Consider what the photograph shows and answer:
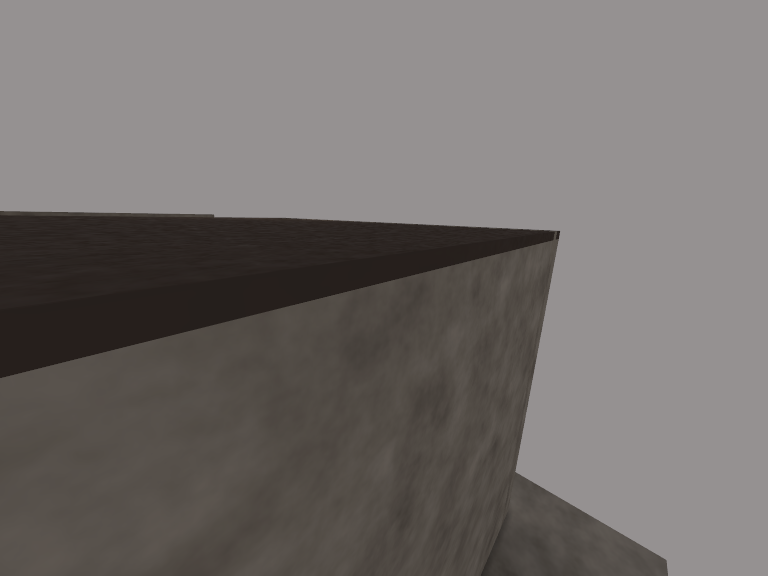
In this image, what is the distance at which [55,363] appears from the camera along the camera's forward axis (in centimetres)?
25.2

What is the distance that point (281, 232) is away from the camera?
1166mm

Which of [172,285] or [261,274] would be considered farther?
[261,274]

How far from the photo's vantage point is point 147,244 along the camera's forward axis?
662 millimetres

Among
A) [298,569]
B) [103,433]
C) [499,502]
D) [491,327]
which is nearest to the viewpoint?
[103,433]

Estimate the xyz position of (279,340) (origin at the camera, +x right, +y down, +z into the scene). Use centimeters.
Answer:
(-16.2, 8.1, 42.3)

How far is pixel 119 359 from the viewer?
28.5 centimetres

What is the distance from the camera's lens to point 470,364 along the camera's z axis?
3.585 ft

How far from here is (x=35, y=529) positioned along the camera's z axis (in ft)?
0.861

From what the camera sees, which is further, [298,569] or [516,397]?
[516,397]

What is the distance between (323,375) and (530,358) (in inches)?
79.15

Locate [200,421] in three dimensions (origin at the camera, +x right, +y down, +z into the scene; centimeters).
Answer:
(-24.1, 17.5, 35.8)

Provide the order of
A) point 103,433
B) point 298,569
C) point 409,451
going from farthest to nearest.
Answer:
1. point 409,451
2. point 298,569
3. point 103,433

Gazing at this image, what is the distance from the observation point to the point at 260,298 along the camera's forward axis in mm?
388

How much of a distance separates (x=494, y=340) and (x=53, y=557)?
4.315ft

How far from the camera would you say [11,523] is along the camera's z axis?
0.250 meters

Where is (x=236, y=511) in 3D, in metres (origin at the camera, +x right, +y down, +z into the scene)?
(-0.229, 0.347, 0.423)

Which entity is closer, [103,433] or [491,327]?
[103,433]

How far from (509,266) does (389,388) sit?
859 millimetres

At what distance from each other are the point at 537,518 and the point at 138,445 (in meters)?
3.570

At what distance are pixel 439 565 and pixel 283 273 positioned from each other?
165.6cm

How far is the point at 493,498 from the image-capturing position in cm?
200.1

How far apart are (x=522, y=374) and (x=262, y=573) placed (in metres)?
1.893
